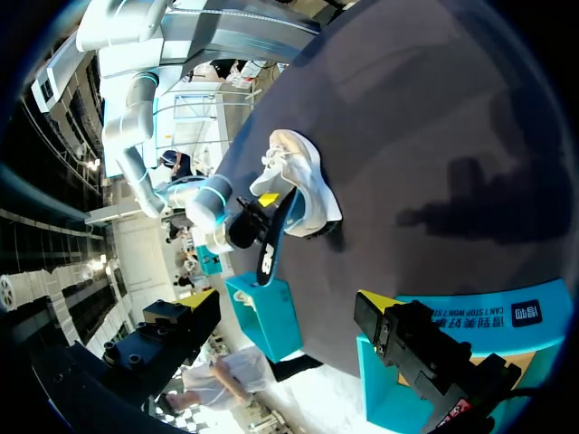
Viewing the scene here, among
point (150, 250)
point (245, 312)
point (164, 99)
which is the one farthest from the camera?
point (150, 250)

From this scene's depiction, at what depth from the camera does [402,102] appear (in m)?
0.235

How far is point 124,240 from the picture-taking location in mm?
5153

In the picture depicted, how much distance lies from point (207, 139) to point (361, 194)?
390.2cm

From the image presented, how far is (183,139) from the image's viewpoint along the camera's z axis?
3627 millimetres

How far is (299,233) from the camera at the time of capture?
0.399m

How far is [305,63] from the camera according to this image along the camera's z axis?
14.89 inches

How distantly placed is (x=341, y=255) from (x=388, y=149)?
0.829ft

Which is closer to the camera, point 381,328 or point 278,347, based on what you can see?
point 381,328

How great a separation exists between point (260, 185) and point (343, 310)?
0.369 metres

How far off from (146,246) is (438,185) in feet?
25.425

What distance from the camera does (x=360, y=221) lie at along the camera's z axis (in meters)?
0.367

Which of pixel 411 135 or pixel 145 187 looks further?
pixel 145 187

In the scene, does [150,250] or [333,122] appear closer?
[333,122]

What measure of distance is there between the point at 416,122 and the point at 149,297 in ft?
26.809

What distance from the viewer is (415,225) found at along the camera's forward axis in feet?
0.888

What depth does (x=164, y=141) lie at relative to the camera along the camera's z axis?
3.236m

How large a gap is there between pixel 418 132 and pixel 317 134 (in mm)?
236

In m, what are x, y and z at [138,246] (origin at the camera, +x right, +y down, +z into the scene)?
(-5.515, 0.930, 5.467)

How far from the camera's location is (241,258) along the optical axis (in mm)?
1010

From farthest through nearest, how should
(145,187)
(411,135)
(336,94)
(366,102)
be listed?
(145,187)
(336,94)
(366,102)
(411,135)

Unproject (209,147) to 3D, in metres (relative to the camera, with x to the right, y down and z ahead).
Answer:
(-1.523, -1.427, 3.306)

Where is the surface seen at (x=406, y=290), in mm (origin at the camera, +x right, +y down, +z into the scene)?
(225, 132, 295)
